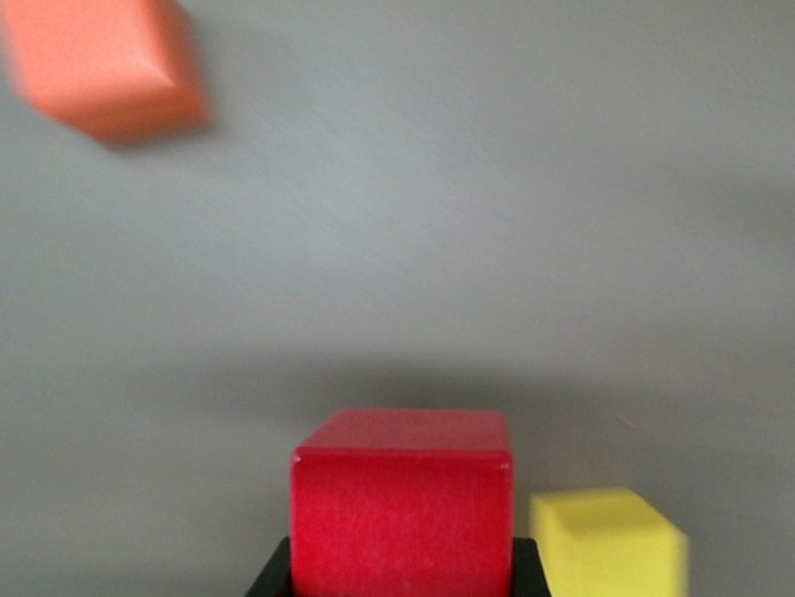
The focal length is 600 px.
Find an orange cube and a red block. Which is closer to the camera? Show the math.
Orange cube: at (93, 39), depth ≈ 20.6 cm
Red block: at (399, 491), depth ≈ 13.0 cm
Depths: 13.0 < 20.6
Closer to the camera: red block
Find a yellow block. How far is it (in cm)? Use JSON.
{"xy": [613, 554], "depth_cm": 24.1}
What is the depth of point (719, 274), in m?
0.285
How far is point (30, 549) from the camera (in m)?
0.269
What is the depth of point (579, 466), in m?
0.291
